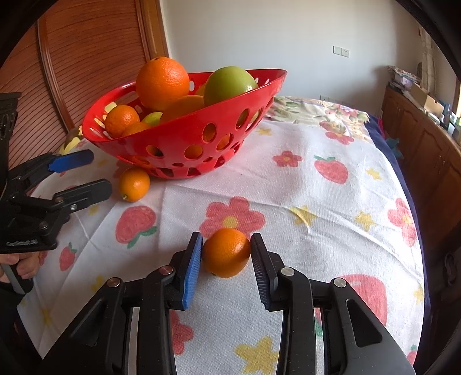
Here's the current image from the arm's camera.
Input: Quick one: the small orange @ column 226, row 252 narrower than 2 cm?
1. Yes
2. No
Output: 2.
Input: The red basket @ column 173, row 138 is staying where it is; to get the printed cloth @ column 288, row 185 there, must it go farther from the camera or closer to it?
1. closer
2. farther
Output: 1.
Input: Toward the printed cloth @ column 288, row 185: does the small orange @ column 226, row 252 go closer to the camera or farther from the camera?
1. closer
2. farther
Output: 2.
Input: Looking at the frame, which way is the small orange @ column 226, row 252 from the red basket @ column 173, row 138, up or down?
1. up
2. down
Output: 2.
